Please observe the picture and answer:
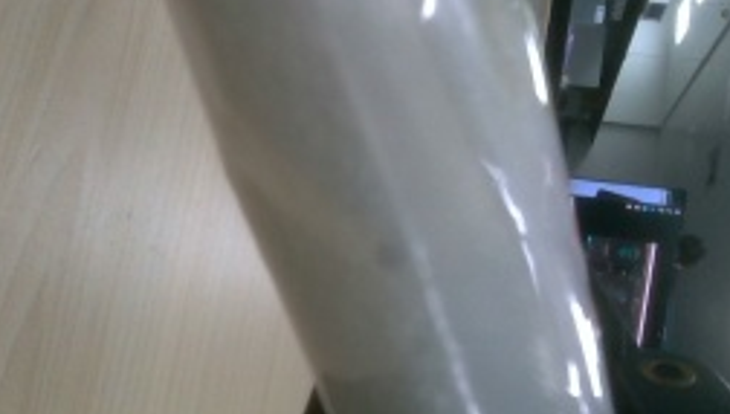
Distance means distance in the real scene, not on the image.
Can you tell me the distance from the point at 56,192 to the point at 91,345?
0.06 metres

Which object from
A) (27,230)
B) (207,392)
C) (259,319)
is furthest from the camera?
(259,319)

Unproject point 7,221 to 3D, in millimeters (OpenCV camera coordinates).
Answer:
(-110, 5, 205)

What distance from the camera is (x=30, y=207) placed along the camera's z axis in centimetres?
21.3

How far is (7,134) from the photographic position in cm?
20.1

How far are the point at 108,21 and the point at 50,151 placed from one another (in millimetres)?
54

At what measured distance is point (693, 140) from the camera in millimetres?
3542

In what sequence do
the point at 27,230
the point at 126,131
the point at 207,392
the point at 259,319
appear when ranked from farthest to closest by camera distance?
1. the point at 259,319
2. the point at 207,392
3. the point at 126,131
4. the point at 27,230

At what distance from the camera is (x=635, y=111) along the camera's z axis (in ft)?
11.73

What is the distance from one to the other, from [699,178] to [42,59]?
3.90 meters

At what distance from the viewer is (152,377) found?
0.963ft

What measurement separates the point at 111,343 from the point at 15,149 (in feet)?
0.30

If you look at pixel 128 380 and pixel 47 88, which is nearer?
pixel 47 88

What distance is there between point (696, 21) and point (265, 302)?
391.4 cm

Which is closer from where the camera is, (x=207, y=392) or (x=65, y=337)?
(x=65, y=337)

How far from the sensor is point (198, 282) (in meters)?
0.32

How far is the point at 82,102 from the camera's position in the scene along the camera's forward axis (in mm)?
231

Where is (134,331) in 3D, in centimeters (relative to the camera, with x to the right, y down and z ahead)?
(-9.7, 5.4, 27.6)

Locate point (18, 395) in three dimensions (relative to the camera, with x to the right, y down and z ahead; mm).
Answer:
(-114, 63, 217)

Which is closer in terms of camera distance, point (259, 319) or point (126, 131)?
point (126, 131)

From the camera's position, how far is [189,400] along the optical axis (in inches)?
12.94

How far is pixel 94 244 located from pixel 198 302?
89 mm

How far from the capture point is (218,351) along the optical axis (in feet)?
1.16
